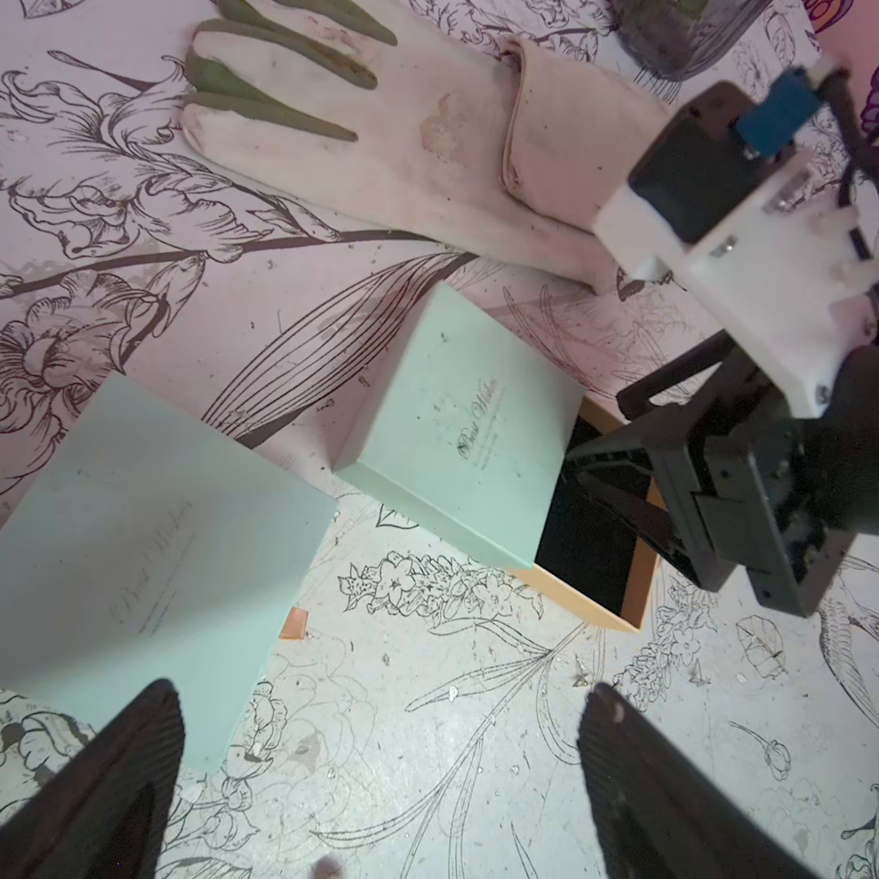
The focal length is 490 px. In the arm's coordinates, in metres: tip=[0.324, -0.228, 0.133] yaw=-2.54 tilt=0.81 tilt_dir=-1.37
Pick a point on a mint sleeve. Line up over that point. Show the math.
Mint sleeve: pixel (464, 426)
Going straight down, the gripper lands at: (281, 643)
Error right in the picture ≈ 0.072 m
Error up in the picture ≈ 0.082 m
Picture right, in the arm's axes = (cos(yaw), sin(yaw)) = (cos(-2.54), sin(-2.54)) = (-0.824, -0.566)
Picture up, in the arm's axes = (-sin(yaw), cos(yaw)) = (0.566, -0.824)
Move = error right × picture right + error up × picture up = 0.072 × (-0.824, -0.566) + 0.082 × (0.566, -0.824) = (-0.013, -0.108) m
Goal = tip + move = (0.324, -0.228) + (-0.013, -0.108) = (0.311, -0.336) m
Length of the move = √((-0.013)² + (-0.108)²) = 0.109 m
Lined up to begin with (within 0.02 m)? 0.109 ≥ 0.02, so no
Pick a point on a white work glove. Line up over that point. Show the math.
White work glove: pixel (391, 151)
Going straight down, the gripper lands at: (281, 643)
Error right in the picture ≈ 0.047 m
Error up in the picture ≈ 0.228 m
Picture right, in the arm's axes = (cos(yaw), sin(yaw)) = (cos(-2.54), sin(-2.54)) = (-0.824, -0.566)
Picture up, in the arm's axes = (-sin(yaw), cos(yaw)) = (0.566, -0.824)
Move = error right × picture right + error up × picture up = 0.047 × (-0.824, -0.566) + 0.228 × (0.566, -0.824) = (0.090, -0.214) m
Goal = tip + move = (0.324, -0.228) + (0.090, -0.214) = (0.414, -0.442) m
Length of the move = √(0.090² + (-0.214)²) = 0.232 m
Lined up to begin with (within 0.02 m)? 0.232 ≥ 0.02, so no
